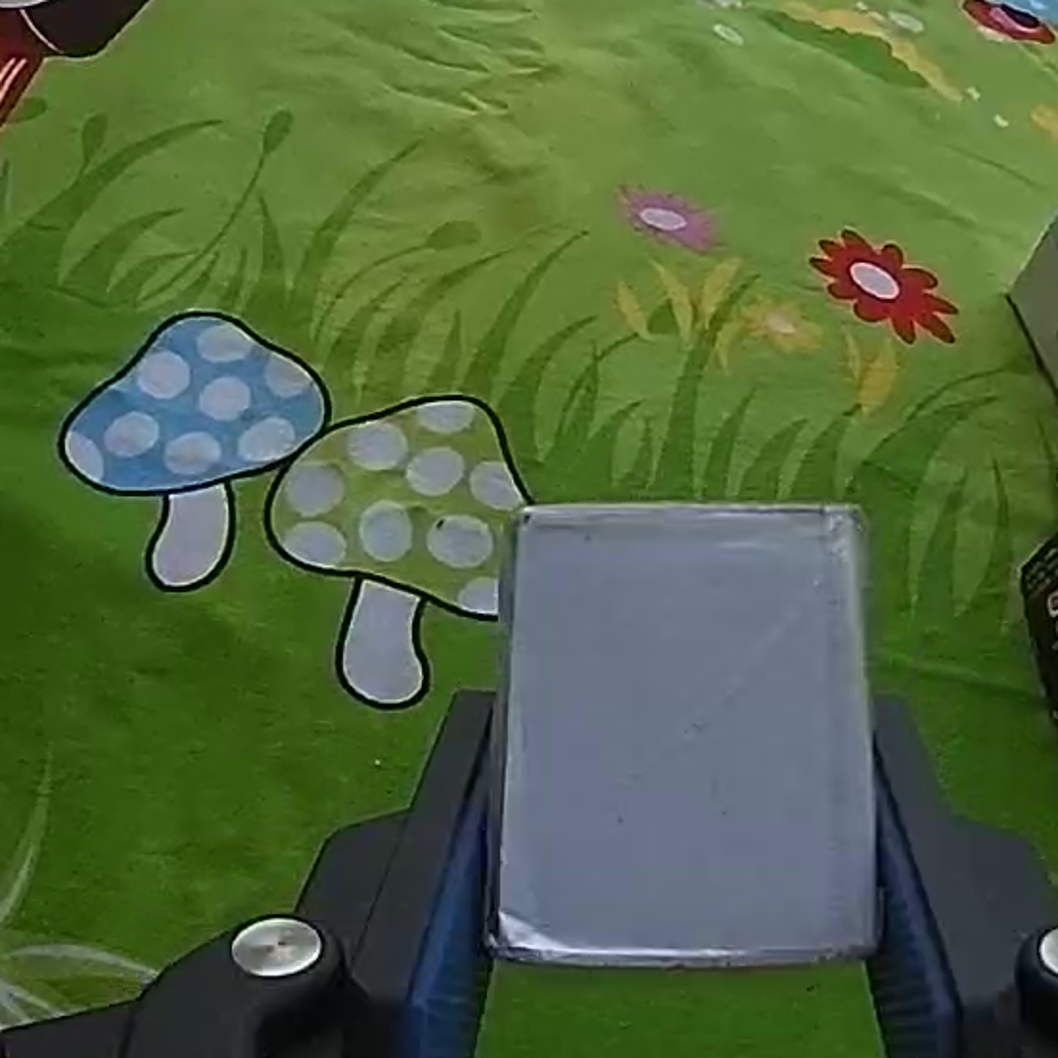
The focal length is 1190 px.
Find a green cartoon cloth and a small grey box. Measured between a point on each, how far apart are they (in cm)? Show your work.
Green cartoon cloth: pixel (388, 27), depth ≈ 30.9 cm
Small grey box: pixel (687, 712), depth ≈ 10.1 cm
Difference across the image ≈ 15.5 cm
Depth difference = 30.9 - 10.1 = 20.8 cm
Straight-line distance = √(difference across the image² + depth difference²) = √(15.5² + 20.8²) = 25.9 cm
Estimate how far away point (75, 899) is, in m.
0.164
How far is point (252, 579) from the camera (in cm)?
20.6
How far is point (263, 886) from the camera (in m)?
0.175
